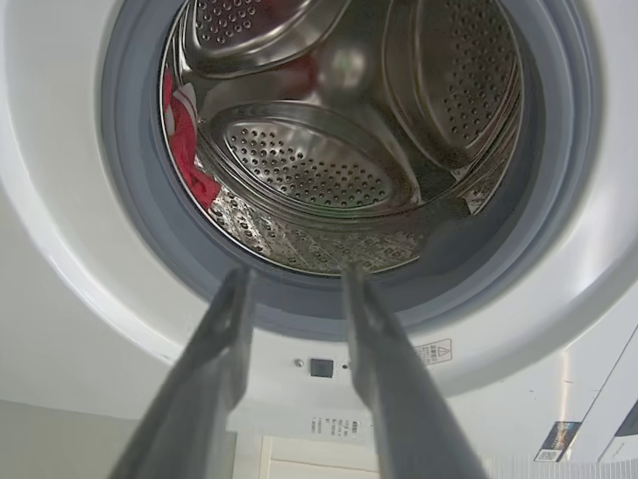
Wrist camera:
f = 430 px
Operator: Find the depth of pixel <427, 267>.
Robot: 41.3 cm
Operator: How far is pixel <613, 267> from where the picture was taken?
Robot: 33.3 cm
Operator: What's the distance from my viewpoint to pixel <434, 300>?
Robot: 37.3 cm
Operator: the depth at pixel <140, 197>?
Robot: 34.9 cm
